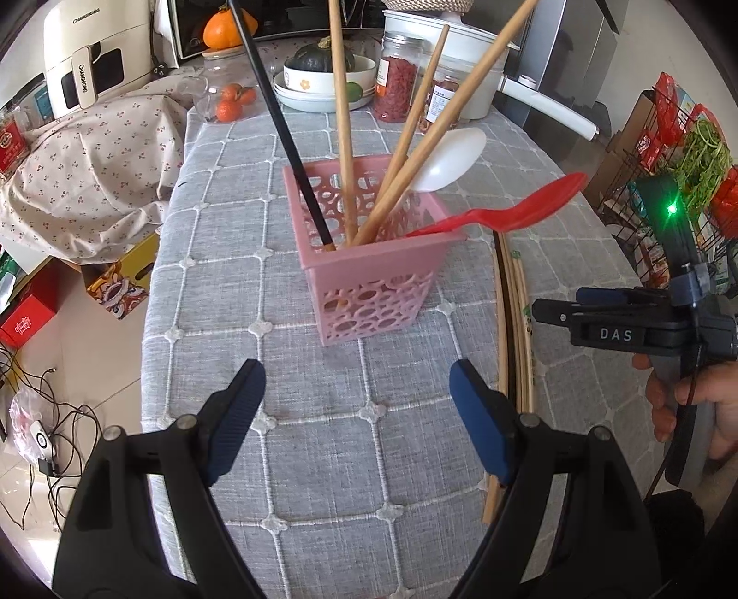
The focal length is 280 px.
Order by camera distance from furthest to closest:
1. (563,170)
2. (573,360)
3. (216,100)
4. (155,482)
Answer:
(563,170), (216,100), (573,360), (155,482)

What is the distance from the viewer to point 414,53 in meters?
0.285

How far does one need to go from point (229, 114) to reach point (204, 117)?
55mm

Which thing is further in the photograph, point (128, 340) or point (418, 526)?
point (128, 340)

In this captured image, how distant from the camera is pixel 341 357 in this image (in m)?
0.191

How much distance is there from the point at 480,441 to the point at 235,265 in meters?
0.217

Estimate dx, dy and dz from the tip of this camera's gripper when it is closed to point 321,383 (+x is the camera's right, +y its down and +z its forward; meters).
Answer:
(-0.023, 0.027, 0.050)

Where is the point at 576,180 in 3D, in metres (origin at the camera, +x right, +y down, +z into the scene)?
(0.073, -0.036, 0.068)

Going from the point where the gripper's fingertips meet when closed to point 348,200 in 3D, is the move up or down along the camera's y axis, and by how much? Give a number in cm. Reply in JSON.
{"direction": "up", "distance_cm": 8.6}

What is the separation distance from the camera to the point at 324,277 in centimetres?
12.5

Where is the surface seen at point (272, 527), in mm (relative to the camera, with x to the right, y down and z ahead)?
(-52, 146, 123)

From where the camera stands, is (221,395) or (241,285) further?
(241,285)

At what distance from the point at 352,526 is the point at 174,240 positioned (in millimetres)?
279

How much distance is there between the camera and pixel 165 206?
0.455 metres

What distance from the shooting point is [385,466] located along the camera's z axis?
153mm

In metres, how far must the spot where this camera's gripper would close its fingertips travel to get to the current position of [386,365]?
0.066

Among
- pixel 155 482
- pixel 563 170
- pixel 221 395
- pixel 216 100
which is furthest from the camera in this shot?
pixel 563 170

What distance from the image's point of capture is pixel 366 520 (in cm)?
13.1

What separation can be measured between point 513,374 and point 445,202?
0.626 feet

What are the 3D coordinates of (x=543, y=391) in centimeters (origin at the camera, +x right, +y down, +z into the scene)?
(15.0, 8.2, 18.1)

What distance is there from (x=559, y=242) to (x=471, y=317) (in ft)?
0.598

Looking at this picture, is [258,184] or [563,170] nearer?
[258,184]

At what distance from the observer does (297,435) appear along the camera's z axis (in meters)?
0.160

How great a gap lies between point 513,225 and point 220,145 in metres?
0.374

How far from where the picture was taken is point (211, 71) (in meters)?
0.287

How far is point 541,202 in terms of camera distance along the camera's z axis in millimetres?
83

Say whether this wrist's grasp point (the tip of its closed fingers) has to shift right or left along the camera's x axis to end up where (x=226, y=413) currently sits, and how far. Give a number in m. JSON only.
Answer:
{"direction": "left", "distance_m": 0.039}
